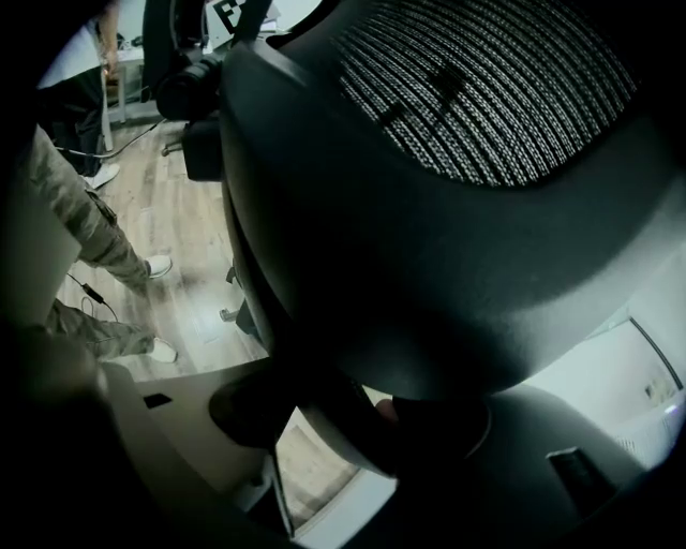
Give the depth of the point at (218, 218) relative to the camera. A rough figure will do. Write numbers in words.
Nine hundred twenty-one millimetres
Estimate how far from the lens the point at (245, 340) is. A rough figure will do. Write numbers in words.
Eight hundred nine millimetres
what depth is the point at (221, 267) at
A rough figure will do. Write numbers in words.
Eight hundred fifty-one millimetres
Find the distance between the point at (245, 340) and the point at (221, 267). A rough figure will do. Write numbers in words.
Four hundred sixty-five millimetres
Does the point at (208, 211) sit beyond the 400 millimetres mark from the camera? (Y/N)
Y
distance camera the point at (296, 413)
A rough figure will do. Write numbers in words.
Seven hundred ninety-seven millimetres
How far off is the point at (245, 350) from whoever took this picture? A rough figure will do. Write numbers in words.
Seven hundred ninety millimetres
